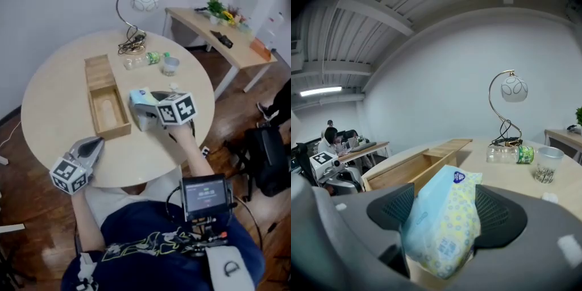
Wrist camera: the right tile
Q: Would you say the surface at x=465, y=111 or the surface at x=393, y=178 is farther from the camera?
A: the surface at x=465, y=111
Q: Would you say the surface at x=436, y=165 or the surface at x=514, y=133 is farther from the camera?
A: the surface at x=514, y=133
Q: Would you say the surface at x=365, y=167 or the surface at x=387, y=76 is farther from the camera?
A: the surface at x=365, y=167
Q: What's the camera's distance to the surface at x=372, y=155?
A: roughly 2.145m
